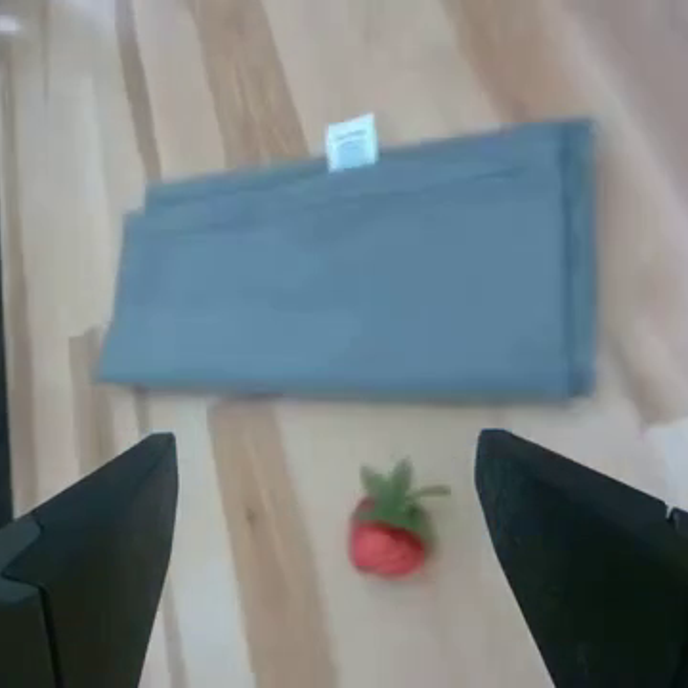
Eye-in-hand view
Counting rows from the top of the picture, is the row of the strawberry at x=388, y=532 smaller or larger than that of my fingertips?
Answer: Larger.
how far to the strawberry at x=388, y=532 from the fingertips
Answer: 0.126 m.
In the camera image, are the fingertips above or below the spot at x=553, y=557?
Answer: Above.
